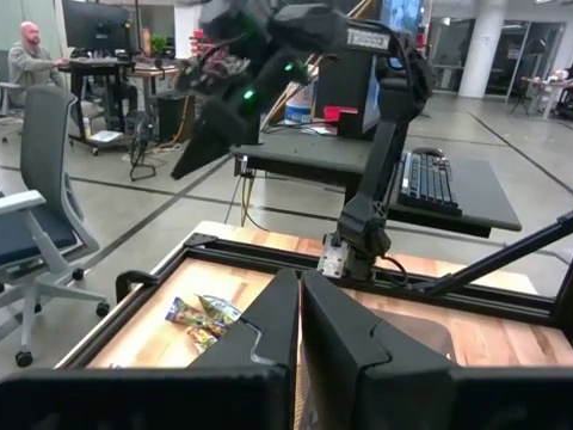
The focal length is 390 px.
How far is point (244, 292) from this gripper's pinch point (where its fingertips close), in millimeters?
644

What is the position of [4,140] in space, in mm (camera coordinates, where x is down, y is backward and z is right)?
(-856, -4208, -3235)

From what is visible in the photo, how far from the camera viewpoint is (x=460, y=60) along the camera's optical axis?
5569mm

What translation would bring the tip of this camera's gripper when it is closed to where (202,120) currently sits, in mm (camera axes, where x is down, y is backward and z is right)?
(-123, -304, -95)

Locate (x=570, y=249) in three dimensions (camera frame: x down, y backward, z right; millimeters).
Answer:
(245, -2874, 2031)

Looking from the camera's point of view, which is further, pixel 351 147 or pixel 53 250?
pixel 53 250

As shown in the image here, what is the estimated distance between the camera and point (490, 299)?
760mm

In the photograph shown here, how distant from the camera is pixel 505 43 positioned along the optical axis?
215.81 inches

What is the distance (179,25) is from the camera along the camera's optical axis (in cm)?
490.2

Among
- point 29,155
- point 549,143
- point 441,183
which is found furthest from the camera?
point 549,143

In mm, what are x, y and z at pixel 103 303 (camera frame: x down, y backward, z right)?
(441, -1856, -911)

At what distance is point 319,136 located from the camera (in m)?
1.278

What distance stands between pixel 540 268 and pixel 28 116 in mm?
3055

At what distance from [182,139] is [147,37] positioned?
147.9cm

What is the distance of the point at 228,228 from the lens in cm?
95.1

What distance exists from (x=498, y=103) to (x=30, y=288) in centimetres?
647.5

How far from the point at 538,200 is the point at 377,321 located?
4156 mm

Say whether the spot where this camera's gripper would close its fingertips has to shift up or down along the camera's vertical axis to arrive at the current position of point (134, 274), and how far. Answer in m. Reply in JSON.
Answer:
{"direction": "down", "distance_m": 0.088}

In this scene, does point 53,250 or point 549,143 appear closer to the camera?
point 53,250

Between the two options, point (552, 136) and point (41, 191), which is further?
point (552, 136)

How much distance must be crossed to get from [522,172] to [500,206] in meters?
3.801

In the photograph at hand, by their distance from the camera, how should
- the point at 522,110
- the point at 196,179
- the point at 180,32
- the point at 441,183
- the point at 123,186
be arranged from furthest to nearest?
the point at 522,110 → the point at 180,32 → the point at 196,179 → the point at 123,186 → the point at 441,183

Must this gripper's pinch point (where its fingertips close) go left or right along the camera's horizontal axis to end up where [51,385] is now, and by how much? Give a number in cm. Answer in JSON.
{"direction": "left", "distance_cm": 2.5}

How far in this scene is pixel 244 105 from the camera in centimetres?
46.3

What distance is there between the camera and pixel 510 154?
491.1 cm

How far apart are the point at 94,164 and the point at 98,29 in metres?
1.376

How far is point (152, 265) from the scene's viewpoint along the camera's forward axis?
2269mm
